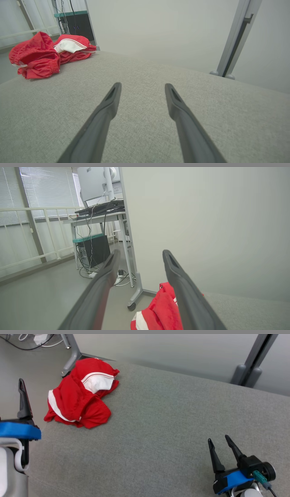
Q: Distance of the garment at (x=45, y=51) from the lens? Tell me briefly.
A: 33.2 cm from the camera.
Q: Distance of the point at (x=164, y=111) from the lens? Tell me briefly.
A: 19.3 cm from the camera.
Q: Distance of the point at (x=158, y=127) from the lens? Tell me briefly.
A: 16.7 cm from the camera.
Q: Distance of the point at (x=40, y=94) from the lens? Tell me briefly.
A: 24.9 cm from the camera.
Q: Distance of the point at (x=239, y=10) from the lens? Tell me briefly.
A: 40.4 cm from the camera.
